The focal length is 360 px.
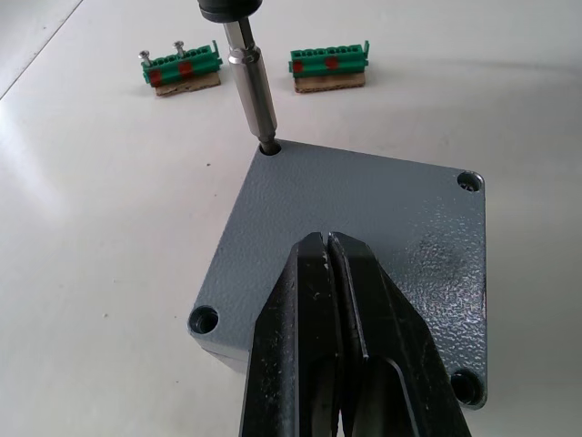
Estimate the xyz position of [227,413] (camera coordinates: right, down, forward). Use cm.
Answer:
(-2.5, 7.6, 13.8)

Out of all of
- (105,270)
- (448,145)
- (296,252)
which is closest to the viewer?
(296,252)

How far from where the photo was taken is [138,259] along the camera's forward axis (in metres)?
0.17

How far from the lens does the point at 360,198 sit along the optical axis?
0.12 meters

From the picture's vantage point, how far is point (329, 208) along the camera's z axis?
115mm

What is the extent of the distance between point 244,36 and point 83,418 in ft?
0.50

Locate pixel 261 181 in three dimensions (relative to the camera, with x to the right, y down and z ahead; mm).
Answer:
(-10, -12, 121)

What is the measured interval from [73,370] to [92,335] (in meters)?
0.01

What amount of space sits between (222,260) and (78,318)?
9.9 cm

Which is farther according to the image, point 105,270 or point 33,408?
point 105,270

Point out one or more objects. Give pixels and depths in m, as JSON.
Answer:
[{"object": "lid", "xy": [364, 228], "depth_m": 0.111}]

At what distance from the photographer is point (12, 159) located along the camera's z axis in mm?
214

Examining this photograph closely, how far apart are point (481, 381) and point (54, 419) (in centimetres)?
15.5

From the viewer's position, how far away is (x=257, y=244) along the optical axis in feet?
0.36

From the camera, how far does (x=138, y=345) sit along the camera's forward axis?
0.15m

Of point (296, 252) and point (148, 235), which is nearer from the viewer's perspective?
point (296, 252)

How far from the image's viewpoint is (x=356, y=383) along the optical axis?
0.06 m

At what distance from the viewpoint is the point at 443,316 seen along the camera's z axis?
9.6cm
